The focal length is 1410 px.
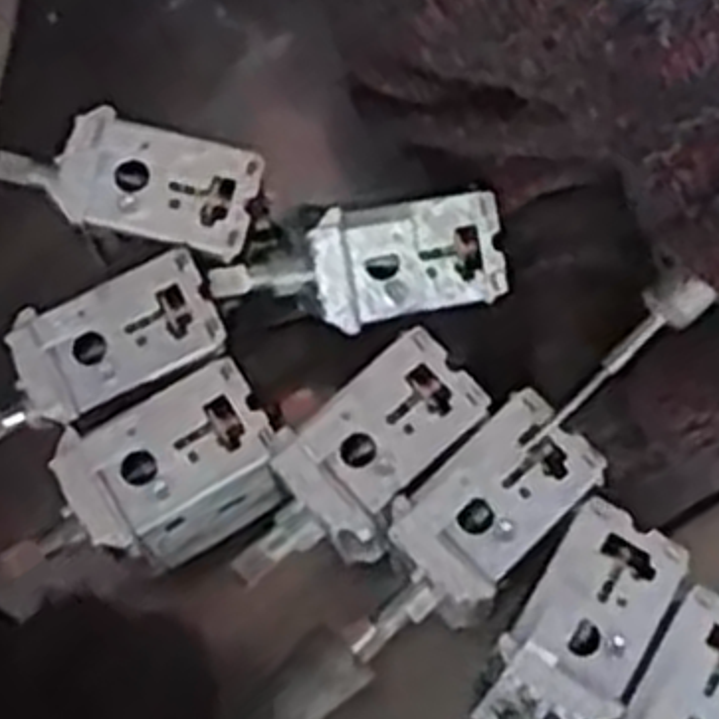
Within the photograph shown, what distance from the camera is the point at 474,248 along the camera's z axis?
0.28 m

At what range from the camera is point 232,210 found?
0.28m

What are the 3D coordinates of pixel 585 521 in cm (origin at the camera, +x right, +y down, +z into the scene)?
(4.1, 3.0, 25.9)

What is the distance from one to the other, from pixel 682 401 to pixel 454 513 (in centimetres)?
4.5

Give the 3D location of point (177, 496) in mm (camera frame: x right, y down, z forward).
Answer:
(-33, 25, 264)

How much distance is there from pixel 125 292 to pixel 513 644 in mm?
98

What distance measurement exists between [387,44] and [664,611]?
0.396ft

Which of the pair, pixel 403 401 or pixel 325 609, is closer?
pixel 403 401

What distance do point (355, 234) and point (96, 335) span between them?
0.175ft

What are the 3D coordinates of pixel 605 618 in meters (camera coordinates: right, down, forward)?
(0.044, 0.046, 0.251)

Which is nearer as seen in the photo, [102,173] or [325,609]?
[102,173]

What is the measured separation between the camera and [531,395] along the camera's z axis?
0.27m

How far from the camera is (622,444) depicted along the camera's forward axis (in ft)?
0.84

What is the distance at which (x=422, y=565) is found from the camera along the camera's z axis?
0.26 m

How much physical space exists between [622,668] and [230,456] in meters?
0.08

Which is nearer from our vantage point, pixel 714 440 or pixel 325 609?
pixel 714 440

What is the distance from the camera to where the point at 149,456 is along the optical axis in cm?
26.5

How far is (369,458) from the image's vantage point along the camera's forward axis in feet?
0.86

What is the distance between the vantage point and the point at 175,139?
0.920ft

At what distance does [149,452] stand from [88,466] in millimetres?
11

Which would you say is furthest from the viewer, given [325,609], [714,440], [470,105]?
[325,609]

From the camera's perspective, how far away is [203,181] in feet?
0.92

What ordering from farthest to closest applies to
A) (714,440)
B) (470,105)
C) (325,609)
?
(325,609) → (470,105) → (714,440)
